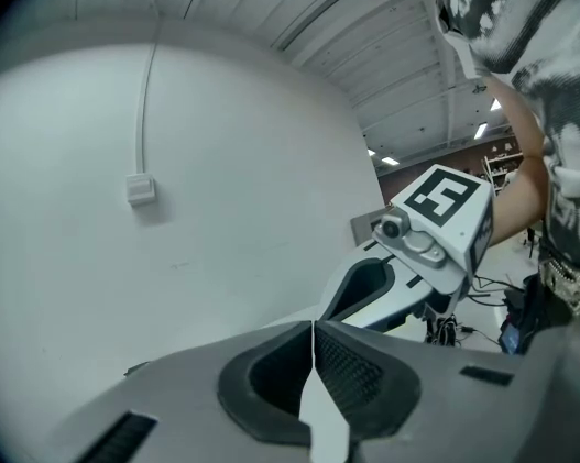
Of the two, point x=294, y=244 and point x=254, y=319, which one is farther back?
Point x=294, y=244.
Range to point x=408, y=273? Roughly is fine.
About 0.12 meters.
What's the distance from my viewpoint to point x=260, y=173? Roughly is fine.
About 0.78 meters.
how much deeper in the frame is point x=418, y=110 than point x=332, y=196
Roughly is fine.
About 1.06 meters.
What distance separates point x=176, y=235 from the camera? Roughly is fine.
About 0.52 meters.
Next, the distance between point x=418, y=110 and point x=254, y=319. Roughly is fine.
About 3.98 meters.
